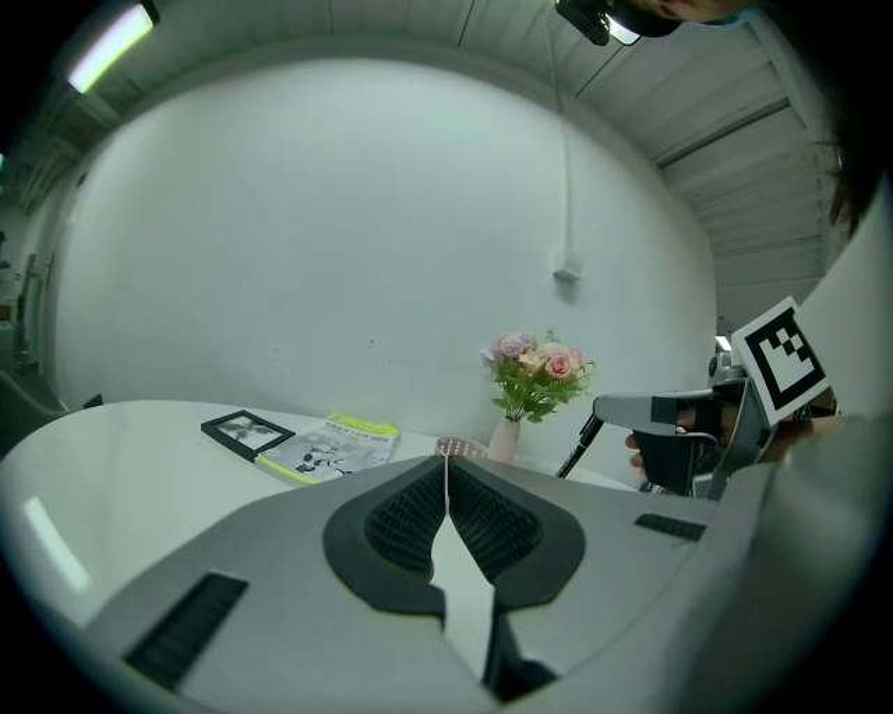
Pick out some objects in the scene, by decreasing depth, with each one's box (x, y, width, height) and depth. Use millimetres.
- white wall socket: [553, 247, 30, 35], 579 mm
- pink vase: [488, 418, 32, 46], 425 mm
- magazine: [255, 414, 145, 70], 381 mm
- pink flower bouquet: [481, 331, 113, 92], 372 mm
- white perforated round object: [435, 436, 52, 21], 351 mm

